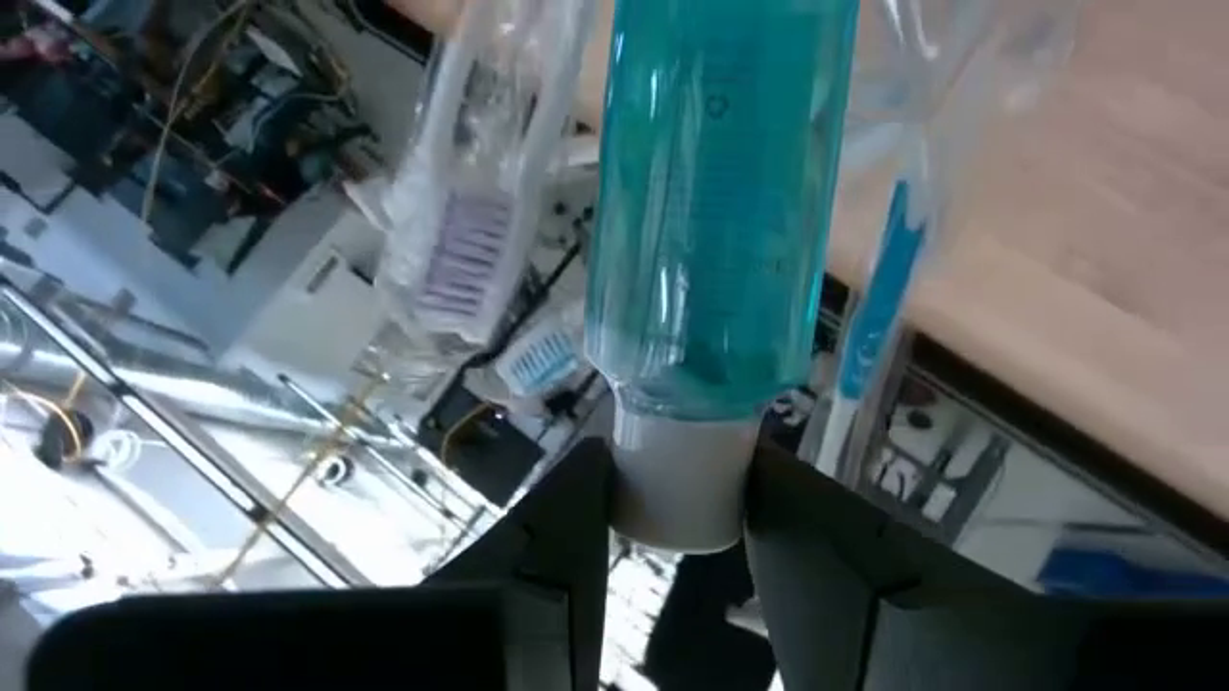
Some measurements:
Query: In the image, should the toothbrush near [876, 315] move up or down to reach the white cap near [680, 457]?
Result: down
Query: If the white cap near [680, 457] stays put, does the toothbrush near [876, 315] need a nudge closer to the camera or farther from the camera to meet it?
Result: closer
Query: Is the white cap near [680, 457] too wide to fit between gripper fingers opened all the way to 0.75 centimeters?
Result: yep
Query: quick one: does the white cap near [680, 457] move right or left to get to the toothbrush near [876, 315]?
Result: right
